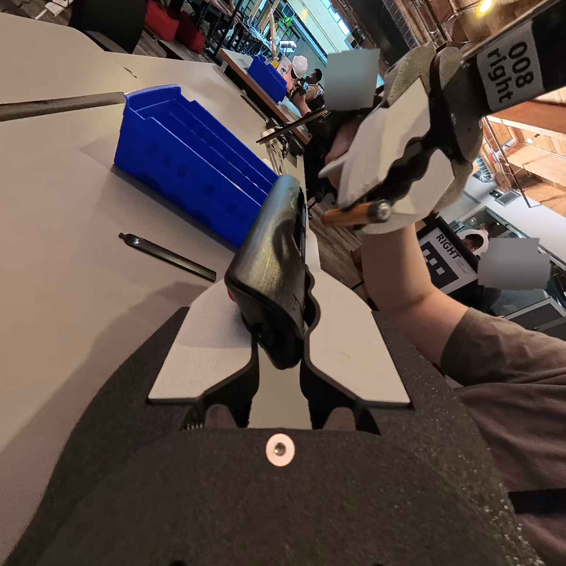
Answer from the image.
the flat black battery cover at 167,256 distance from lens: 0.329 m
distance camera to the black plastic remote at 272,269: 0.083 m
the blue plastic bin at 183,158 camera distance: 0.348 m
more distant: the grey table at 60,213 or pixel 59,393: The grey table at 60,213
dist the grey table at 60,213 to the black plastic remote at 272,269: 0.313 m
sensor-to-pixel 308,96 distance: 2.335 m
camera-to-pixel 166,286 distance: 0.306 m
